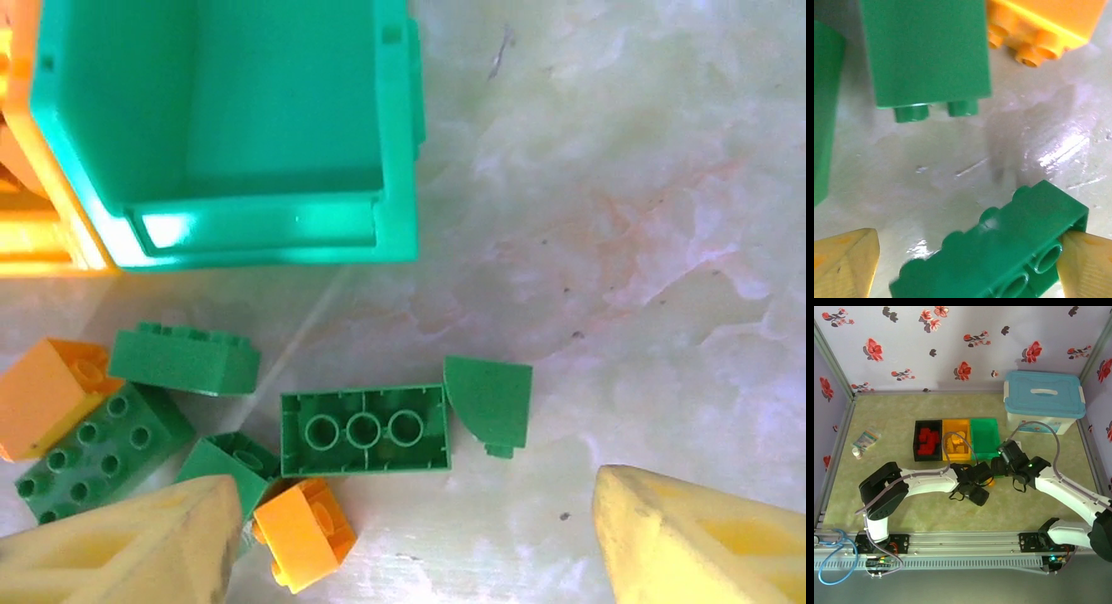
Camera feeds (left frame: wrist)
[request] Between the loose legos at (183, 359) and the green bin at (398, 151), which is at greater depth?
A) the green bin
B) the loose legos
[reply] B)
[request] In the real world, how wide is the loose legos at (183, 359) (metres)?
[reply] 0.025 metres
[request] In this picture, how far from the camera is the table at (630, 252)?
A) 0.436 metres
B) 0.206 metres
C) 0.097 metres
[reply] B)
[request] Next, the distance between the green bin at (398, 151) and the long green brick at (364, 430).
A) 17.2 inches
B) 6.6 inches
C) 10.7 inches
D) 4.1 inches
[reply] D)
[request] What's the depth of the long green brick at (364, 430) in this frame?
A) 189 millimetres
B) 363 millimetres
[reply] A)
